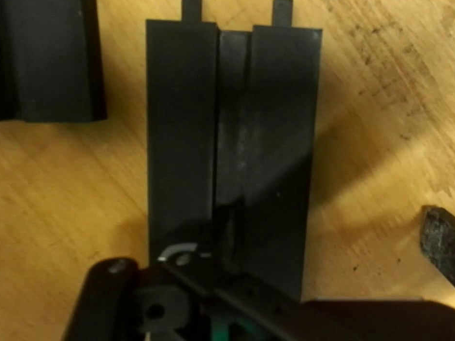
<question>From the image, estimate how long the grooved black bar at (181,42) really is.</question>
<answer>Approx. 8.1 cm</answer>
<question>Does the grooved black bar at (181,42) surpass 4 cm in width?</question>
<answer>Nope</answer>
